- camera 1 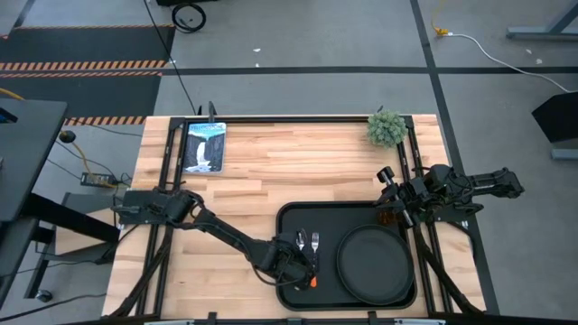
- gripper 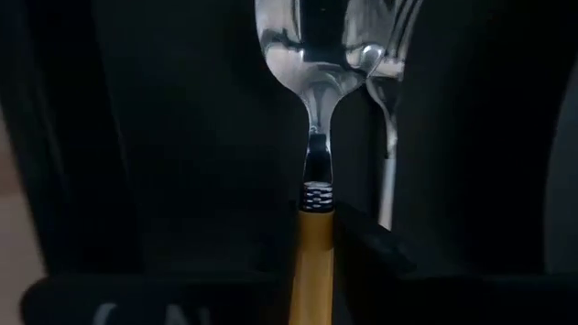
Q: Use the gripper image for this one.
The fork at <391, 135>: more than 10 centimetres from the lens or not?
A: Yes
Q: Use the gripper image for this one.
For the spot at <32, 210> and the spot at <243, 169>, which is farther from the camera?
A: The spot at <243, 169>
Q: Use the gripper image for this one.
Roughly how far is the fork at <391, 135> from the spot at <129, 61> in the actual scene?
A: 11.0 centimetres
